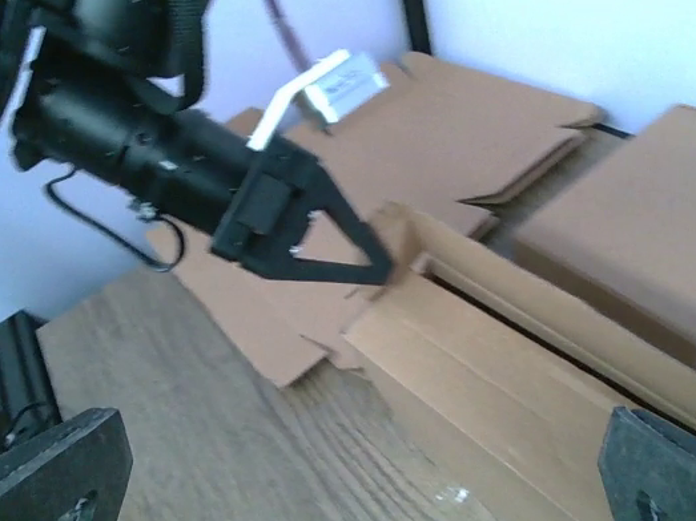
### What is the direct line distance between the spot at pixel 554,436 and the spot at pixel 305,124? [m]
Close to 0.656 m.

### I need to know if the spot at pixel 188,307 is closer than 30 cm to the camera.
nope

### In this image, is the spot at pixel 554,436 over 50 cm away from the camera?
nope

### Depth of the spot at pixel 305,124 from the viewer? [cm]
The depth is 80.2 cm.

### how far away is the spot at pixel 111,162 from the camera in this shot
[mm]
Its depth is about 250 mm.

